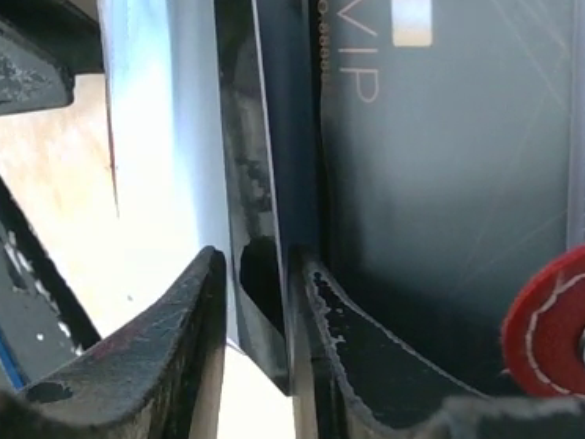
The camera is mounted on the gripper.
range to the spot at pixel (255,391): 18.3 centimeters
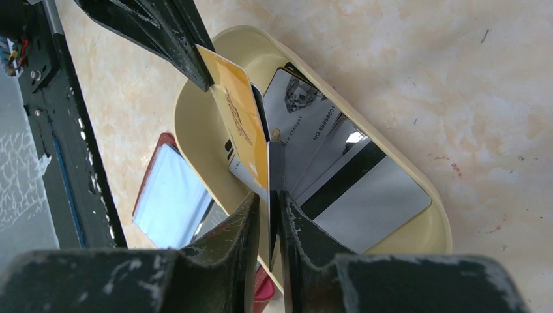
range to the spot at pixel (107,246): 32.8 centimeters
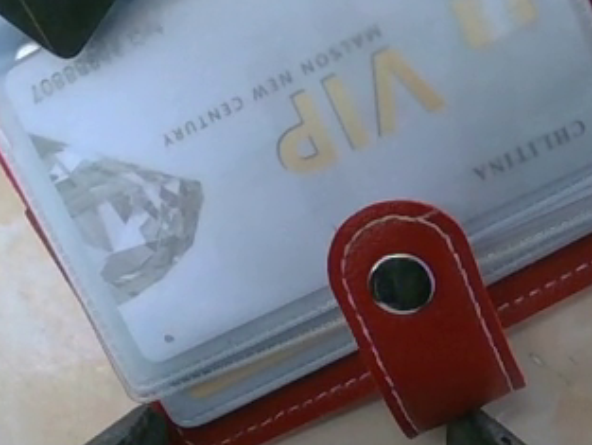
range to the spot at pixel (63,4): 12.8 centimeters
